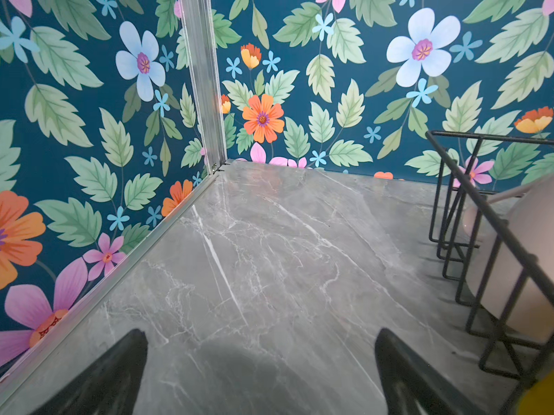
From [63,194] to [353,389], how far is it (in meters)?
0.33

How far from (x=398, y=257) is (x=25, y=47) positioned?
419mm

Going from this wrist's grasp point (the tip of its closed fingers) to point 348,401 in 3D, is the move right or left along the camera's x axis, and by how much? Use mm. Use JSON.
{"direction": "right", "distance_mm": 55}

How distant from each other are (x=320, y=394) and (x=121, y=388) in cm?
14.2

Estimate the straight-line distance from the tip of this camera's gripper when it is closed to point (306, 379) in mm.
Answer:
110

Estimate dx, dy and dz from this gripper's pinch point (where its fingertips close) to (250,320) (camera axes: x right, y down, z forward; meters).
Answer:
(-0.019, 0.046, 0.116)

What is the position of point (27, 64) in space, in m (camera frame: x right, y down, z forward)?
(-0.227, -0.122, 0.197)

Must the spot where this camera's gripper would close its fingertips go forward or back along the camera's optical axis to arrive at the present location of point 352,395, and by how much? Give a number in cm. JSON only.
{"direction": "forward", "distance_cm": 7.4}

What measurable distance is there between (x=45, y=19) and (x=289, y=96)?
0.33 m

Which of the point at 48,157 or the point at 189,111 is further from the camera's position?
the point at 189,111

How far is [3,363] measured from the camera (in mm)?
205

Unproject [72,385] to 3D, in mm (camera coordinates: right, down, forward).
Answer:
(-59, 48, 63)

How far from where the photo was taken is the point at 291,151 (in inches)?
18.76

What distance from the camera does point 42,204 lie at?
222 mm

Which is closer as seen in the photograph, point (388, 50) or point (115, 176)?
point (115, 176)

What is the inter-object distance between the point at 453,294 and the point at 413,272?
1.45 inches

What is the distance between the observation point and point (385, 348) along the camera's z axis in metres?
0.09

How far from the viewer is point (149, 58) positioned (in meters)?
0.32

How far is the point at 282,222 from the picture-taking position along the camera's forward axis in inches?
12.72

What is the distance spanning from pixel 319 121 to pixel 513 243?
0.35 metres

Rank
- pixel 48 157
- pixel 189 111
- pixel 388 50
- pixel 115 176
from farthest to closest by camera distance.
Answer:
pixel 189 111
pixel 388 50
pixel 115 176
pixel 48 157

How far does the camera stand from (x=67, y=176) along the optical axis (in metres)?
0.24

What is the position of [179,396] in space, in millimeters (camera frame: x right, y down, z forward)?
(-71, 128, 163)

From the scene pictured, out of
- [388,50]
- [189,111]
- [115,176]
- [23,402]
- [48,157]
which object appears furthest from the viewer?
[189,111]

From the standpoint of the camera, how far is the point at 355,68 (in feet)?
1.24

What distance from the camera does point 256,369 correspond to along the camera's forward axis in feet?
0.59

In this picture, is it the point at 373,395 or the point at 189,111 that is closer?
the point at 373,395
